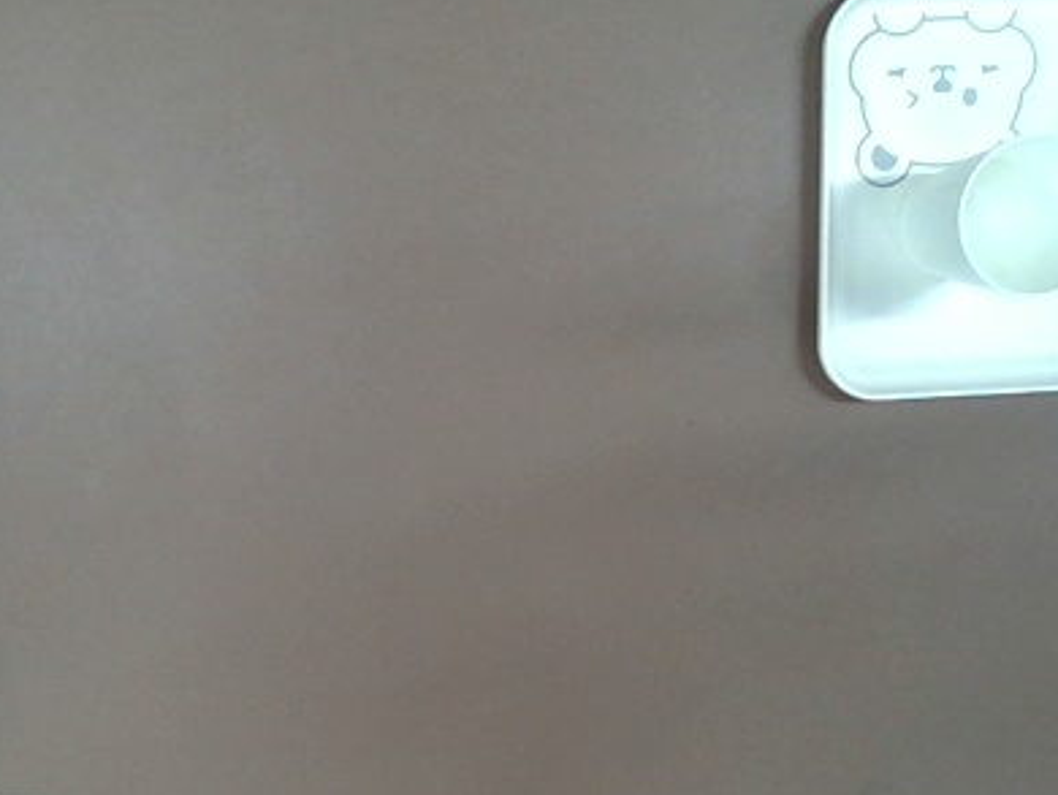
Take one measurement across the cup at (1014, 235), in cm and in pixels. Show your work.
Real size ≈ 7.2 cm
Opposite edges: (984, 156), (1035, 291)
Size in the image = √((1035 - 984)² + (291 - 156)²) = 144 px
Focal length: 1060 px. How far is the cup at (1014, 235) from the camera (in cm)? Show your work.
Distance = focal length × real size / size in the image = 1060 × 7.2 / 144 = 53.0 cm
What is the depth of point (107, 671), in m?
0.611
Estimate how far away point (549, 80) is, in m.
0.562
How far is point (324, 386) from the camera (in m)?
0.586
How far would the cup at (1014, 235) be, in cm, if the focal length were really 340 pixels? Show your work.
Distance = focal length × real size / size in the image = 340 × 7.2 / 144 = 17.0 cm
